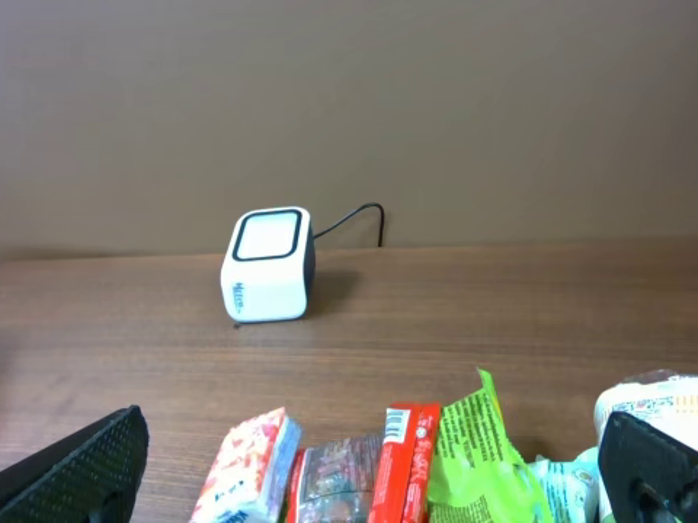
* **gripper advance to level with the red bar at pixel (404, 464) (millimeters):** 121
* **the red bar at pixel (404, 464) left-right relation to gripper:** right
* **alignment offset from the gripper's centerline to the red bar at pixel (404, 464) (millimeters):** right by 17, down by 143
